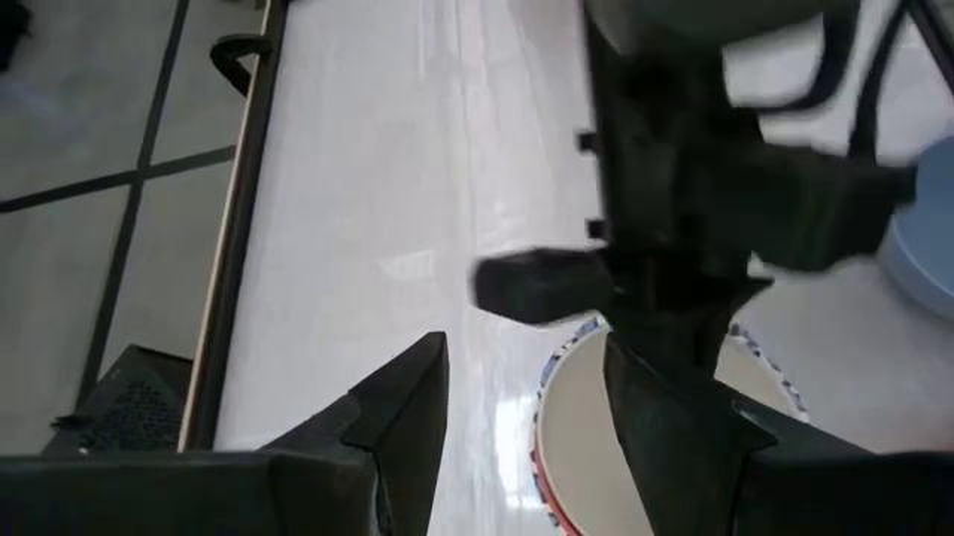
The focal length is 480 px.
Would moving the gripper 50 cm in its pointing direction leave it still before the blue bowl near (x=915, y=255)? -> No
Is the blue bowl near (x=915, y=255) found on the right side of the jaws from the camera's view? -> Yes
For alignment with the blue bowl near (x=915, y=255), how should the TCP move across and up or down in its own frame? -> 31.8 cm right, then 5.6 cm down
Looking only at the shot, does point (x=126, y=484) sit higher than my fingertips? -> No
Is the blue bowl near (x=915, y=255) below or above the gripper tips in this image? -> Above
